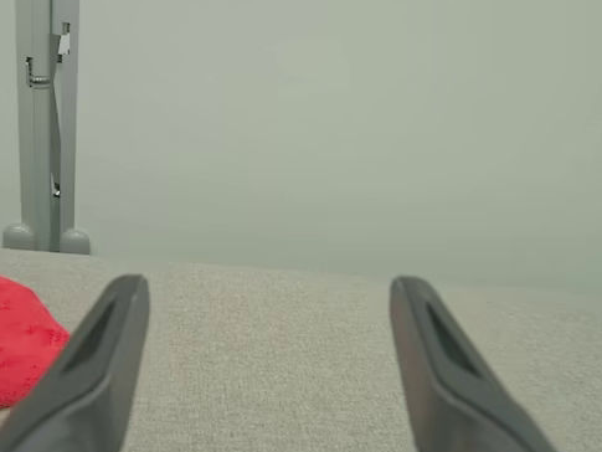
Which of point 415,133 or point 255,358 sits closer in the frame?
point 255,358

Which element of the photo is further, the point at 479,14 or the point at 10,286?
the point at 479,14

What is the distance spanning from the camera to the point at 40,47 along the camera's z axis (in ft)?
2.122

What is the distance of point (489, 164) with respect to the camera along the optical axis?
77.7 centimetres

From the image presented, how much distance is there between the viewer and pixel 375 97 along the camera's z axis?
72.4 centimetres

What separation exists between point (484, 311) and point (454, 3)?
374 millimetres

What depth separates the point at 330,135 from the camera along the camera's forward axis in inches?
28.93

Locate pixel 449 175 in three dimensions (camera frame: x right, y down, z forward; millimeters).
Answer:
(185, -63, 776)

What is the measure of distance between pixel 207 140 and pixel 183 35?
0.398ft

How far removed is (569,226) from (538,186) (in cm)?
7.9

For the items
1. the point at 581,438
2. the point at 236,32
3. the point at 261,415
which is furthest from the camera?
the point at 236,32

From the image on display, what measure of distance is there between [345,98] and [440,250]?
244mm

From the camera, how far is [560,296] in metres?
0.553

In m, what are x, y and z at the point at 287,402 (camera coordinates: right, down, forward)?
(-0.007, 0.095, 0.323)

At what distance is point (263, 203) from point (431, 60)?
25.5 centimetres

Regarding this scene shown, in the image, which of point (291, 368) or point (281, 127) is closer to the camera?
point (291, 368)

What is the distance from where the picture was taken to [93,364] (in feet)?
0.253

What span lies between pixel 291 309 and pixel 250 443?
0.476 feet

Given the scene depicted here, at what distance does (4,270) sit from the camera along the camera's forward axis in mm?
413

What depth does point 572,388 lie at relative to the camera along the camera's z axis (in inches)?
15.47

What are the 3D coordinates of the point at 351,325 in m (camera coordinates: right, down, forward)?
(0.035, 0.068, 0.417)

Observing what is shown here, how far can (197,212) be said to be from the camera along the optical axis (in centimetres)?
75.3

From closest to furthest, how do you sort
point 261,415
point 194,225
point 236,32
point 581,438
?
point 261,415 → point 581,438 → point 236,32 → point 194,225
